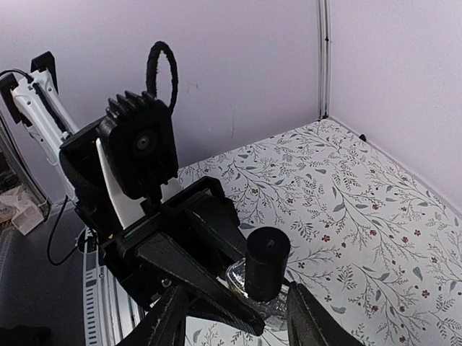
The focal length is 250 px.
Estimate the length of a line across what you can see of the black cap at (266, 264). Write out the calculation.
Actual size ≈ 1.3 cm
Endpoints: (245, 262), (285, 266)
Size in the image = √((285 - 245)² + (266 - 262)²) = 40 px
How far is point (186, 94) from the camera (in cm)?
65.6
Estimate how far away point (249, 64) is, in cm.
67.1
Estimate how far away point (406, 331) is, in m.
0.272
